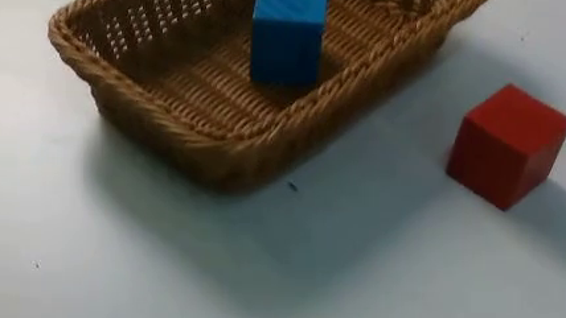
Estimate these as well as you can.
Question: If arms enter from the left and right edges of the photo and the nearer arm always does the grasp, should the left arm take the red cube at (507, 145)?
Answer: No.

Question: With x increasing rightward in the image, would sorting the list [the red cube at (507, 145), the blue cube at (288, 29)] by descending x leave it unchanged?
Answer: Yes.

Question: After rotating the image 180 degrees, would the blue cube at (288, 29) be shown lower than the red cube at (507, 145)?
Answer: Yes.

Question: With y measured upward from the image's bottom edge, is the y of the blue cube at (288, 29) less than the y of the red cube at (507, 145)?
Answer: No.

